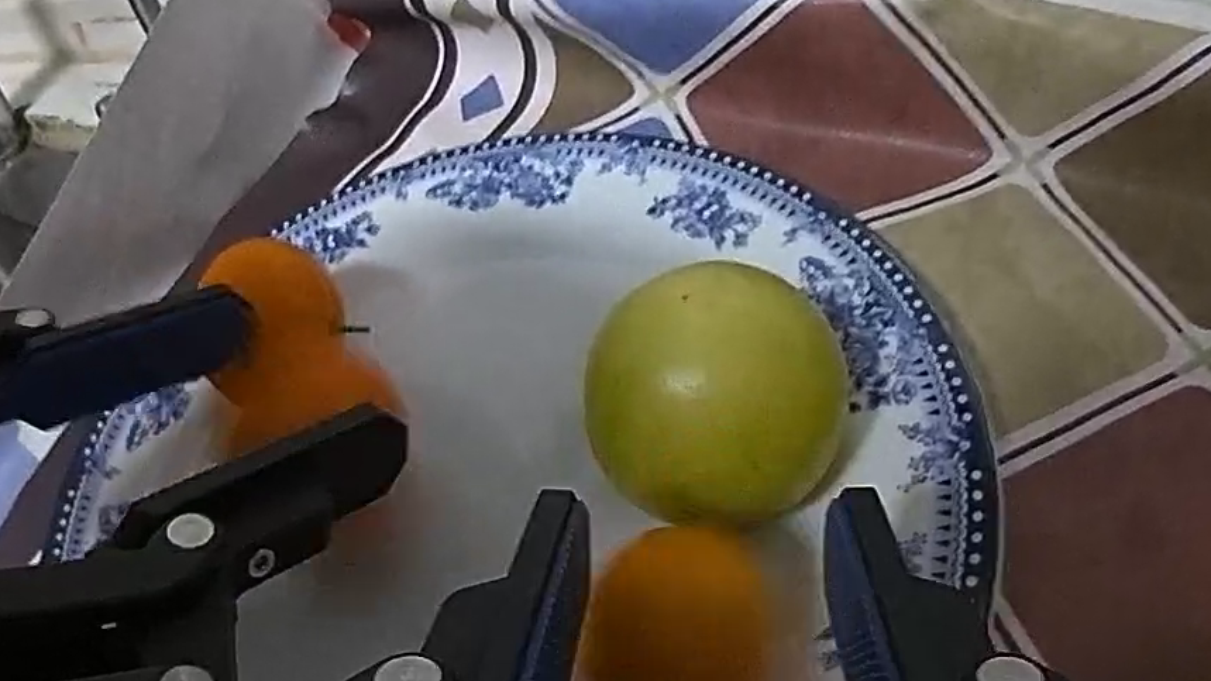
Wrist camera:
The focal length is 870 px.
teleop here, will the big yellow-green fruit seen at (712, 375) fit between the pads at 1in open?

No.

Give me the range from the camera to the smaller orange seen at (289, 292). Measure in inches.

About 7.1in.

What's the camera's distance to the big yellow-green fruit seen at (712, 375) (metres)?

About 0.142m.

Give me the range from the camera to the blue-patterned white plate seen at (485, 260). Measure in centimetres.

About 22.0cm.

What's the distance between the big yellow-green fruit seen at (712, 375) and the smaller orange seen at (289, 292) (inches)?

About 4.1in.

